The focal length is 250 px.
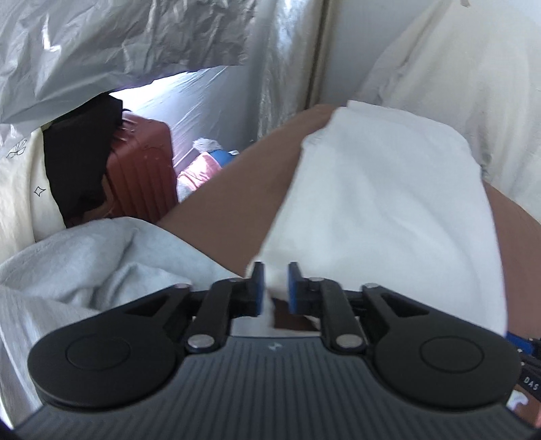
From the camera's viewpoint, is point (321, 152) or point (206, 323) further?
point (321, 152)

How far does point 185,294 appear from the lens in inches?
3.49

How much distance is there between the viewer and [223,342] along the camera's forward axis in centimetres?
6.2

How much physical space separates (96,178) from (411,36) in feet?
3.029

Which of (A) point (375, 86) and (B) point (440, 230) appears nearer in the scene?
(B) point (440, 230)

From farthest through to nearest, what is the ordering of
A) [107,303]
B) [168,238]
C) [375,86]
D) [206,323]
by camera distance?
[375,86]
[168,238]
[107,303]
[206,323]

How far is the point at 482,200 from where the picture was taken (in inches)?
12.49

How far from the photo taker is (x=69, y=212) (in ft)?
0.598

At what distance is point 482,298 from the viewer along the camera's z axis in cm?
21.2

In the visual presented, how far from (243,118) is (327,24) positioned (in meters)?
0.534

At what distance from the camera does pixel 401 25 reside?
2.249 ft

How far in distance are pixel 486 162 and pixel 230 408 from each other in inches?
34.64

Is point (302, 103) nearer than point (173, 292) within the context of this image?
No

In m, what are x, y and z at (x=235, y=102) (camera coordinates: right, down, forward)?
(-0.143, -0.430, 0.890)

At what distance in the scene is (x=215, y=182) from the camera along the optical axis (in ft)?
1.083

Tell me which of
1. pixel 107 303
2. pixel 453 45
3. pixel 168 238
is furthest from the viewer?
pixel 453 45

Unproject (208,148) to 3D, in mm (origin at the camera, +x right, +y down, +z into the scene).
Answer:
(-206, -212, 764)

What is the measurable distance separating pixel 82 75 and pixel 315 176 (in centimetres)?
36.7

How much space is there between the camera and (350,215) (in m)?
0.264

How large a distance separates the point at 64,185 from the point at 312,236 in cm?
24.9

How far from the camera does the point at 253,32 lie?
685mm

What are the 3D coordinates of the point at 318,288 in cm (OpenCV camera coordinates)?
(1.9, 3.1, 10.4)

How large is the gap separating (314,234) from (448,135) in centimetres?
43.1
